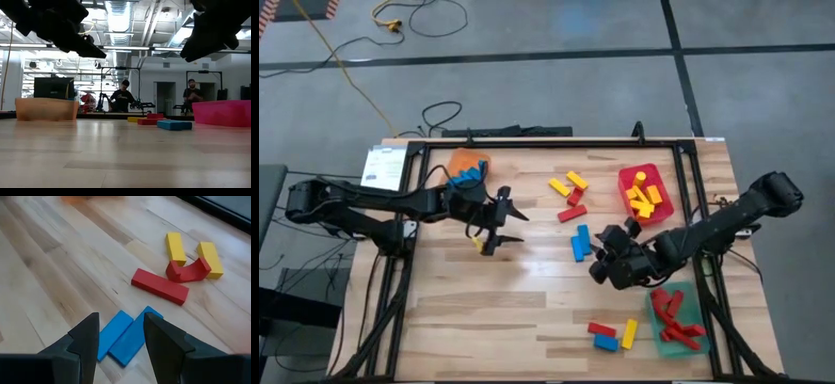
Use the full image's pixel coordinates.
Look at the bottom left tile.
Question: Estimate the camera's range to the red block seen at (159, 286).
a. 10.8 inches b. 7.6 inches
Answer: a.

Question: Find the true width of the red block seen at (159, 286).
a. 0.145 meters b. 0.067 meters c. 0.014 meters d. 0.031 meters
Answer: d.

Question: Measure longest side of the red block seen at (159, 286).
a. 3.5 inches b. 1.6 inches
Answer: a.

